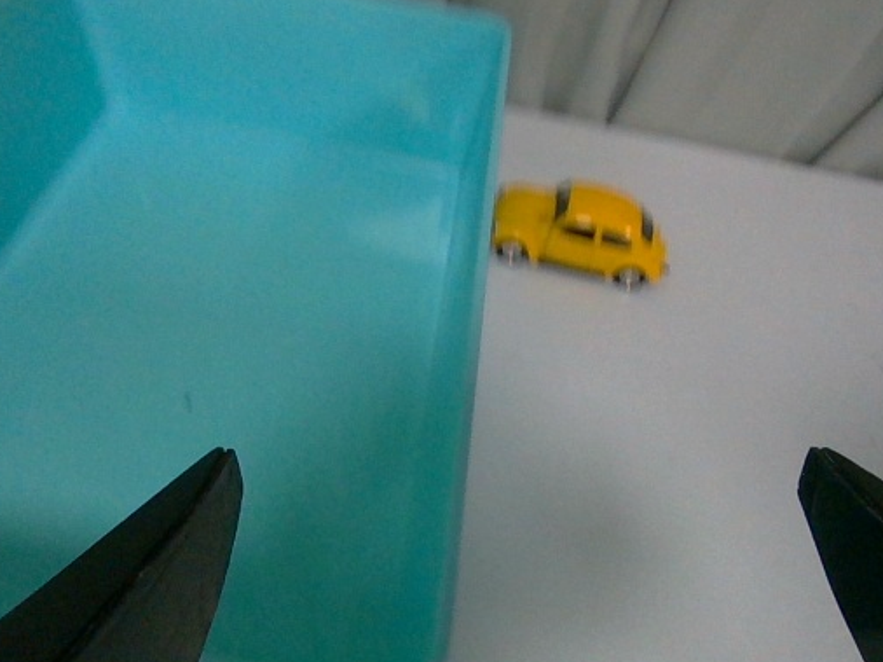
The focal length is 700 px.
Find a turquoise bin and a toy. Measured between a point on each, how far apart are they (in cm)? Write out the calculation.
Turquoise bin: pixel (252, 313), depth ≈ 35.5 cm
Toy: pixel (578, 226), depth ≈ 38.5 cm
Difference in the image plane ≈ 17.8 cm
Depth difference = 38.5 - 35.5 = 3.0 cm
Straight-line distance = sqrt(difference in the image plane^2 + depth difference^2) = sqrt(17.8^2 + 3.0^2) = 18.1 cm
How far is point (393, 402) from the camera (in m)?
0.338
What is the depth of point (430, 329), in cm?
36.8
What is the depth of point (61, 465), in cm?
29.3
